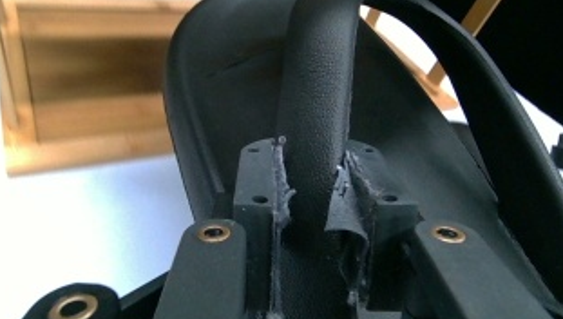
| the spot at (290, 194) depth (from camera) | 4 inches |
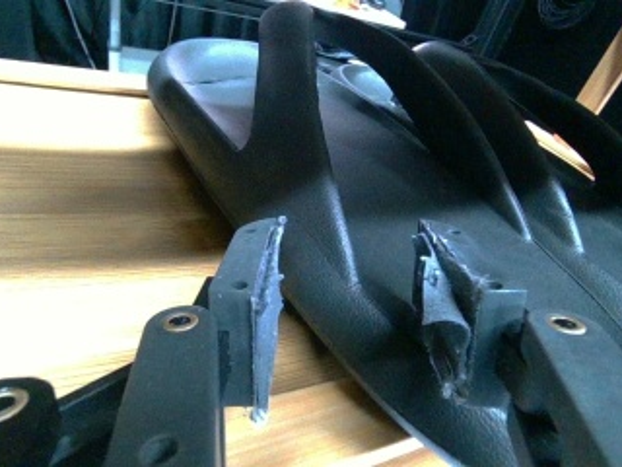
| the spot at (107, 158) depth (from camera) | 7 inches |
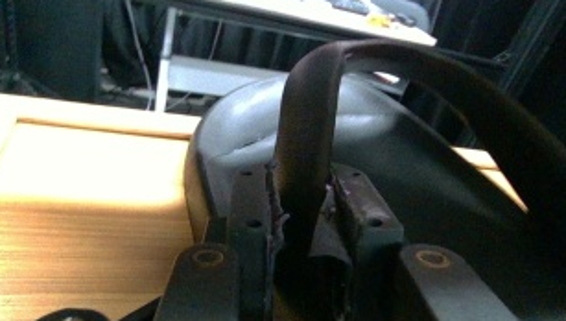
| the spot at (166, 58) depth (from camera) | 62 inches |
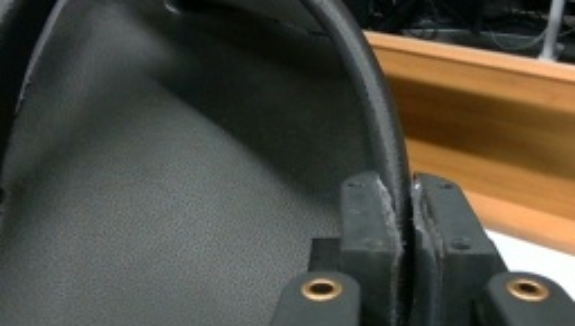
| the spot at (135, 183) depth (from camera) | 6 inches |
